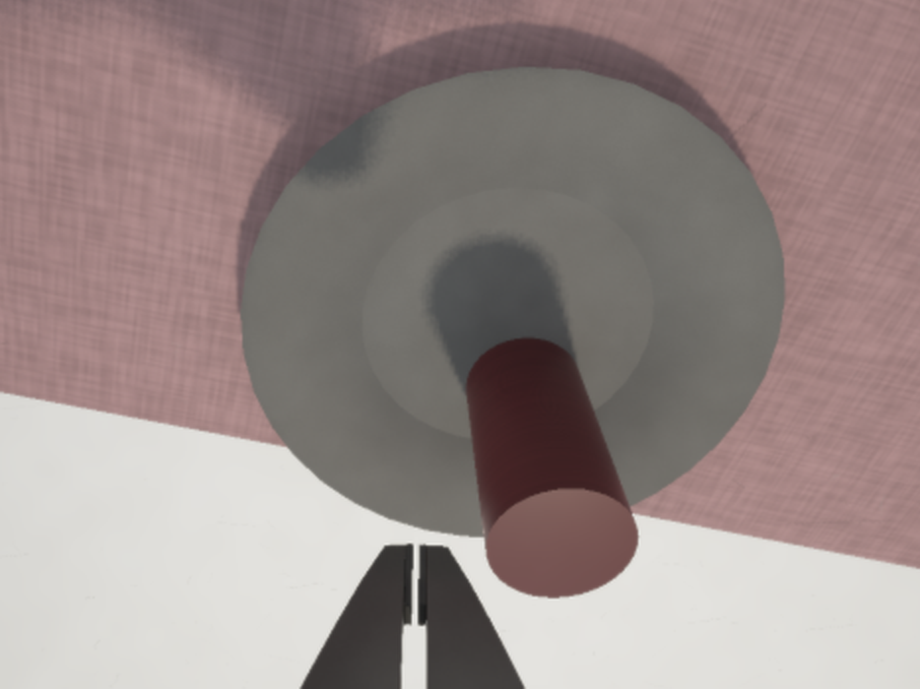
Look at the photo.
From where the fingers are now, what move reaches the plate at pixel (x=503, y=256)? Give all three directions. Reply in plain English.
2.7 cm right, 2.0 cm up and 10.7 cm forward from the fingertips.

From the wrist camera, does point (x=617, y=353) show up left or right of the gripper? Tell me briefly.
Right, no doubt.

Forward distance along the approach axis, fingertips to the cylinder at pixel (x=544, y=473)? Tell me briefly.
The cylinder at pixel (x=544, y=473) is 3.9 cm ahead.

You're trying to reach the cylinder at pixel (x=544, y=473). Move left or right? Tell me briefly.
I'm going with right.

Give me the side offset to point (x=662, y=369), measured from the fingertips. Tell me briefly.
Approximately 8.6 cm right.

